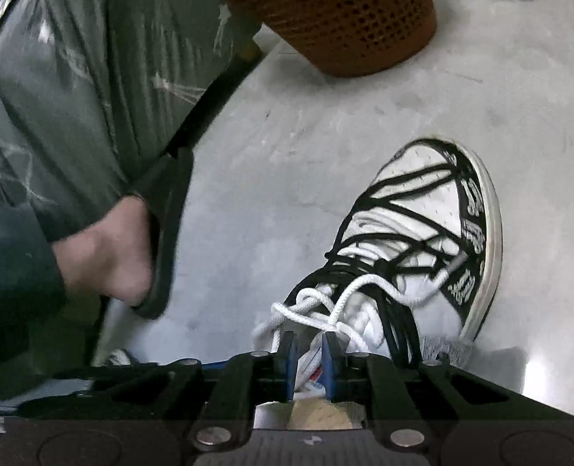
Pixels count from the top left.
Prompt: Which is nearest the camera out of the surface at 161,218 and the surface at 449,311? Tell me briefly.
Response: The surface at 449,311.

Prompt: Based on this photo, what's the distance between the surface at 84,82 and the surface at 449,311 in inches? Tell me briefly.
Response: 18.2 inches or so.

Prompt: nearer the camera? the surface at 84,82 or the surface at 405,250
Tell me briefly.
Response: The surface at 405,250 is closest.

